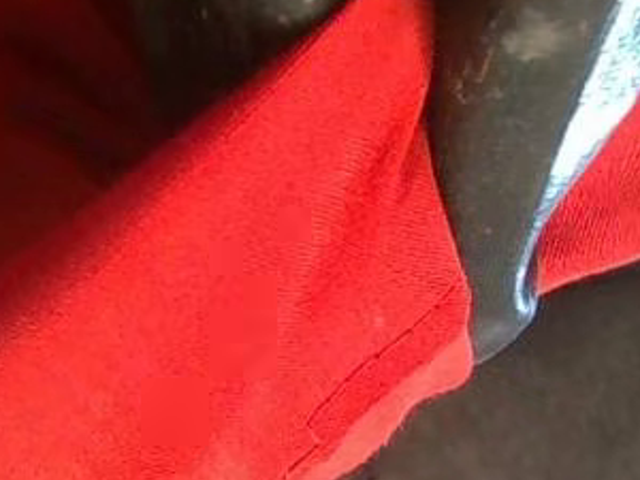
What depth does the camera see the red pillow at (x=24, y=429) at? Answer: 0.056 meters
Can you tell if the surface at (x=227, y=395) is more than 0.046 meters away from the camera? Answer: Yes
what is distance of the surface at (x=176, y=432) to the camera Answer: 0.060 meters
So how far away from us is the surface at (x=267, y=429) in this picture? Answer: 0.063 meters
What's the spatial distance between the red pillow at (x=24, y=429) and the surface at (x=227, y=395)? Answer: 0.014 meters
